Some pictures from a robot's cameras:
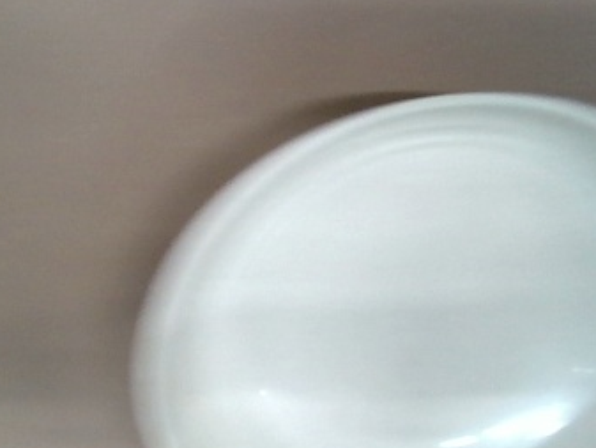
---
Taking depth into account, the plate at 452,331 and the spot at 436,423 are 4 centimetres apart.
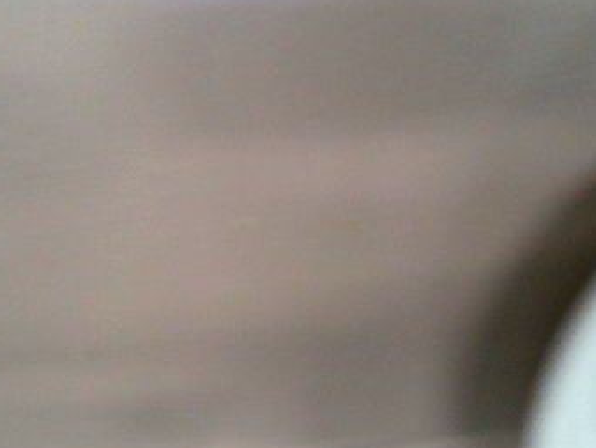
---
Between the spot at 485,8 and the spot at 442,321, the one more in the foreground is the spot at 485,8.
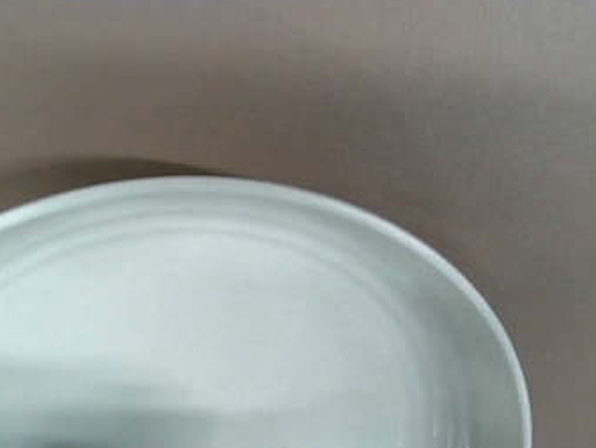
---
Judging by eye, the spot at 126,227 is 16 centimetres from the camera.
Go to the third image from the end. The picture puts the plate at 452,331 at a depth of 24 centimetres.
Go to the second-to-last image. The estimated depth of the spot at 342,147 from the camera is 18 centimetres.
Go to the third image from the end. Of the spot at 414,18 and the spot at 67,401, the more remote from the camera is the spot at 67,401.
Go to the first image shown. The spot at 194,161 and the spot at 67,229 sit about 5 centimetres from each other.
